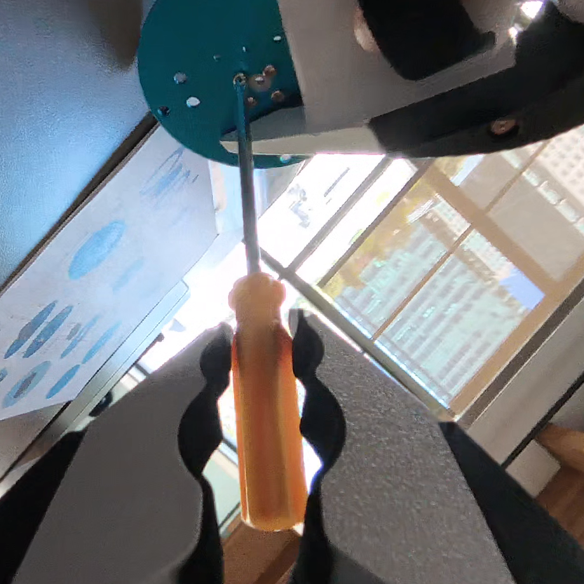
(1) Find the depth of pixel (x=570, y=576).
a: 6.5 cm b: 4.1 cm
Solution: a: 6.5 cm
(2) Depth reading at pixel (x=414, y=509)?
a: 4.1 cm b: 13.5 cm c: 7.5 cm d: 2.3 cm
Solution: c: 7.5 cm
(3) Guess how far pixel (x=358, y=389) is from the lens.
a: 10.3 cm b: 16.7 cm c: 26.9 cm d: 6.4 cm
Solution: a: 10.3 cm
(4) I'm wondering how far pixel (x=570, y=576) is from pixel (x=358, y=389).
a: 3.1 cm b: 4.8 cm c: 7.5 cm d: 11.8 cm
Solution: b: 4.8 cm
